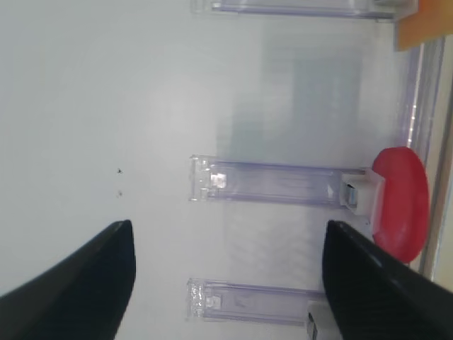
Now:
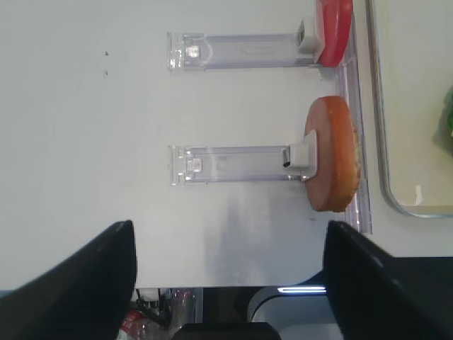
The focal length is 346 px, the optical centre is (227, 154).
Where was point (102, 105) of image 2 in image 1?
hidden
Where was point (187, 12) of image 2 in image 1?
[208, 129]
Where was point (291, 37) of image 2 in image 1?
[331, 171]
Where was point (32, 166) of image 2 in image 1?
hidden
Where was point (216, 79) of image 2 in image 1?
[237, 213]
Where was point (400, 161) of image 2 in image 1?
hidden
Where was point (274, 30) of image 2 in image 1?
[311, 160]
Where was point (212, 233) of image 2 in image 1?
out of view
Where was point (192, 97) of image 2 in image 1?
[209, 230]
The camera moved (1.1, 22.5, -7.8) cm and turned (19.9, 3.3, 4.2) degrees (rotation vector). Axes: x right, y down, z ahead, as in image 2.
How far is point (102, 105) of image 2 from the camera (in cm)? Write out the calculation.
Same point in image 1: hidden, so can't triangulate
Depth by eye ≈ 34.0 cm
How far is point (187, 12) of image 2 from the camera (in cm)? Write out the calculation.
Same point in image 1: (208, 129)
Lens distortion: small
With the camera's turn undone = (208, 129) rotated by (-19.9, -3.3, -4.2) degrees = (189, 254)
Parallax in y = 254 - 12 = 242 px
Pixels from centre = 254 - 154 = 100 px
Depth = (focal length · move down - pixels from centre · move ahead) / parallax = (346 · 22.5 - 100 · (-7.8)) / 242 = (7785 - (-780)) / 242 = 8565 / 242 = 35.4 cm
